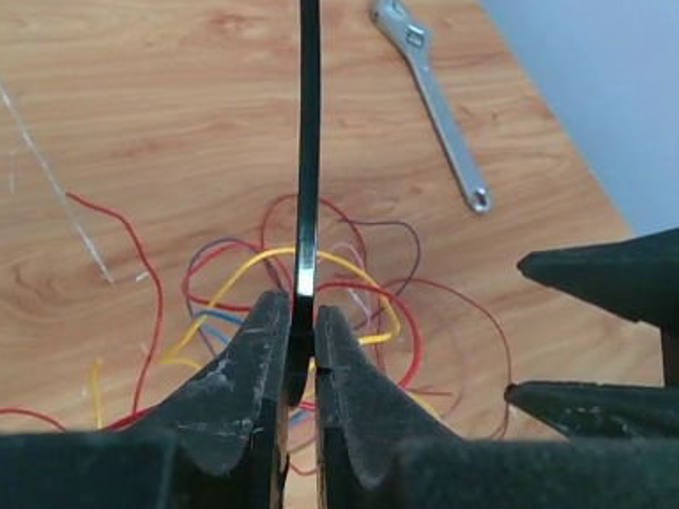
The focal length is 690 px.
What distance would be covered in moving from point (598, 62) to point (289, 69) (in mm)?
407

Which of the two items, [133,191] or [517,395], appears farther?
[133,191]

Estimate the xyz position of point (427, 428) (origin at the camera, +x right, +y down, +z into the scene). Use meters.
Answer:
(0.010, 0.020, 0.083)

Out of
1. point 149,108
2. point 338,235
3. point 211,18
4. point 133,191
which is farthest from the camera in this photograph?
point 211,18

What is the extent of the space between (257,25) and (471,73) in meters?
0.25

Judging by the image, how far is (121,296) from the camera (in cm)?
40.2

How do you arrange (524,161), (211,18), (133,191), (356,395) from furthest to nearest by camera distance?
(524,161), (211,18), (133,191), (356,395)

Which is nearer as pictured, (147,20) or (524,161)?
(147,20)

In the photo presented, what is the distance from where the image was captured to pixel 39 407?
35.1 centimetres

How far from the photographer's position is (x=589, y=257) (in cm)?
28.6

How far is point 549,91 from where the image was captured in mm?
846

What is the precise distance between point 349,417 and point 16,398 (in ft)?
1.03

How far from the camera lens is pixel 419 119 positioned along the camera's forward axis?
0.64m

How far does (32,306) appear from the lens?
37.2 cm

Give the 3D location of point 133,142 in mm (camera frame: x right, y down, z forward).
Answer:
(-140, -76, 458)

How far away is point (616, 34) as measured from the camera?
0.77 meters

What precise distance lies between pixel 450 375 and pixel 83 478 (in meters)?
0.49

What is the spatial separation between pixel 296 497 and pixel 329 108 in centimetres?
50.4

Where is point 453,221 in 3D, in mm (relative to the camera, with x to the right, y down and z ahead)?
(96, -28, 591)

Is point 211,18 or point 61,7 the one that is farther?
point 211,18

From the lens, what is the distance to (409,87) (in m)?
0.65

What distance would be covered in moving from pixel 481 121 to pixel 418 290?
0.24m

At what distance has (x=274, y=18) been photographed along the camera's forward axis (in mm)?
599
